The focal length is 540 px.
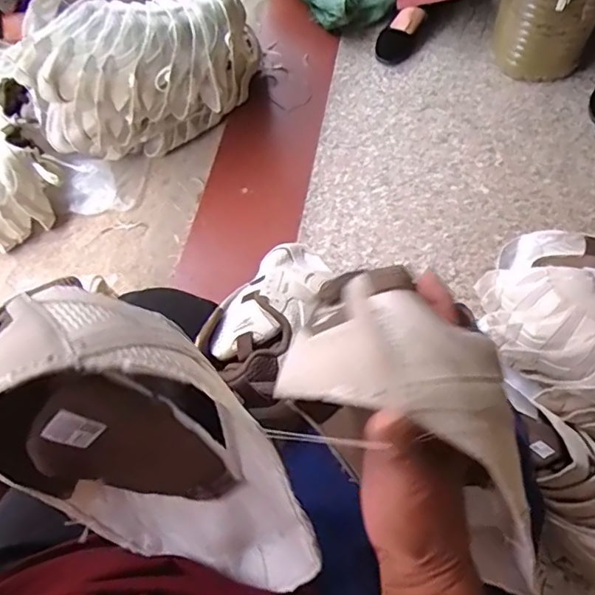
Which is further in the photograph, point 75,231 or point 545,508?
point 75,231

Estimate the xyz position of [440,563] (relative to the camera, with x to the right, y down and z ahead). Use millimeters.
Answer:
(68, 125, 255)

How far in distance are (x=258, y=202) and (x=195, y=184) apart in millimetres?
177

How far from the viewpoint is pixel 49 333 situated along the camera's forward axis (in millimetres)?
259

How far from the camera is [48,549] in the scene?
1.337ft

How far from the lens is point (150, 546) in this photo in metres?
0.359

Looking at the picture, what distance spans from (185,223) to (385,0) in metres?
0.707

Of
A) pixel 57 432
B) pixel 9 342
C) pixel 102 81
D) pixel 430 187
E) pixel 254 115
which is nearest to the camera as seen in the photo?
pixel 9 342

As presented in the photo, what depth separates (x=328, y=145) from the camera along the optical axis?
3.706 ft

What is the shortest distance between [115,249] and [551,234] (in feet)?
2.796

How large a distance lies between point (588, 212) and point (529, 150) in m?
0.179

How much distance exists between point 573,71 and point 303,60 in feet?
2.013

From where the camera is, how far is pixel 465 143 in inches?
42.69

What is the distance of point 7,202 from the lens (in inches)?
45.59

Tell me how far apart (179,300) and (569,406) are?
529 mm

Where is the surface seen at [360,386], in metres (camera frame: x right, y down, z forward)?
(0.028, 0.039, 0.240)

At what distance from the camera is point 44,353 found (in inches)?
9.82

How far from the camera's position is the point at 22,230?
1234mm

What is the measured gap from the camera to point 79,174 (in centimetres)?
123.6

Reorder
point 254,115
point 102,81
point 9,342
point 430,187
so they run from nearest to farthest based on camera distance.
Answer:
1. point 9,342
2. point 102,81
3. point 430,187
4. point 254,115

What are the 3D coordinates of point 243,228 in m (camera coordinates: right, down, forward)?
(-0.105, -0.137, 1.066)

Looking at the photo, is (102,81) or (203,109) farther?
(203,109)

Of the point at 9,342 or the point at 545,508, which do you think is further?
the point at 545,508
